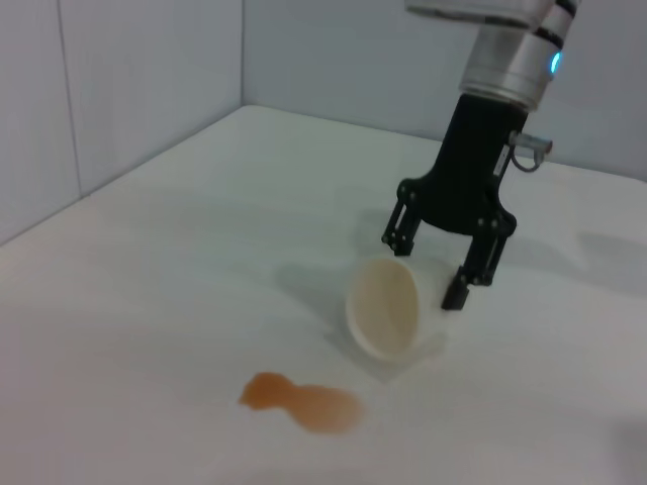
Relative to the camera, the white paper cup near (384, 307) sits at a depth of 18.2 inches.
Between the point at (275, 364) and the point at (419, 91), the one lying at greater depth is the point at (419, 91).
In this photo, of the point at (327, 298) and the point at (263, 131), the more distant one is the point at (263, 131).
Seen from the camera, the point at (623, 170) lies at a depth of 33.4 inches.
The point at (29, 64) has a depth from the camera of 20.7 inches.
